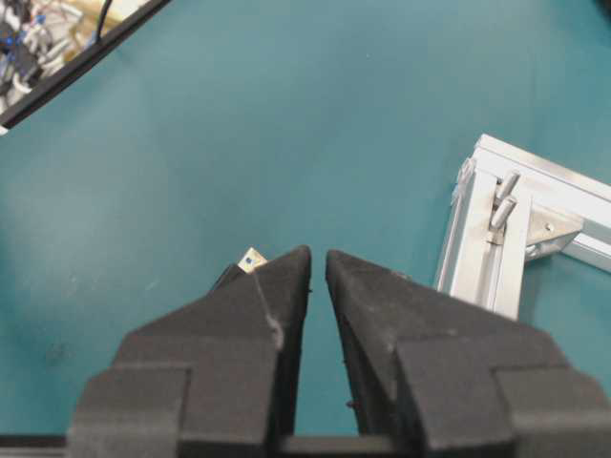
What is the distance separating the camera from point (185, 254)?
0.259 meters

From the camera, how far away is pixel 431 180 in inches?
12.39

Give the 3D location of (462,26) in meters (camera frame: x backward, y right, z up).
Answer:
(-0.388, 0.100, 0.132)

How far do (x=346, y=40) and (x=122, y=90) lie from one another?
0.134 metres

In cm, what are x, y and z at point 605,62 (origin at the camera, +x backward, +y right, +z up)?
(-39.6, 19.4, 11.2)

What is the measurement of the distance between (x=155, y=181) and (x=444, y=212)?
13.9cm

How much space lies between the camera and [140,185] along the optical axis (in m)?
0.275

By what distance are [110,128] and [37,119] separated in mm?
32

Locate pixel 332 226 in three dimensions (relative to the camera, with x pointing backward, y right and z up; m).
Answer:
(-0.286, 0.014, 0.005)

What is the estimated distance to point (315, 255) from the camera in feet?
0.899

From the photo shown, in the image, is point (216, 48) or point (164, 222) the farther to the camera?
point (216, 48)

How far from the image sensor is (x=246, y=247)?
26.8 centimetres

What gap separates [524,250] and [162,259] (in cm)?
15.1

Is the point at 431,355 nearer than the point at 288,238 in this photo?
Yes

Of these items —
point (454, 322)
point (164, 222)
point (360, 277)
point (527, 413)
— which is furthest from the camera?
point (164, 222)

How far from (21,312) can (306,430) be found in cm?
11.4

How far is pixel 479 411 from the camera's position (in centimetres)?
7.7

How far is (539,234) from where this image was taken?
277 mm

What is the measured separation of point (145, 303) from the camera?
0.242m

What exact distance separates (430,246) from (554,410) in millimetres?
222

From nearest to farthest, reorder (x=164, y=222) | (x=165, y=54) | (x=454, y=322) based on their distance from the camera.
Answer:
(x=454, y=322)
(x=164, y=222)
(x=165, y=54)

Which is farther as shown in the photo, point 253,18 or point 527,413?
point 253,18

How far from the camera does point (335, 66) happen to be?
34.8 centimetres
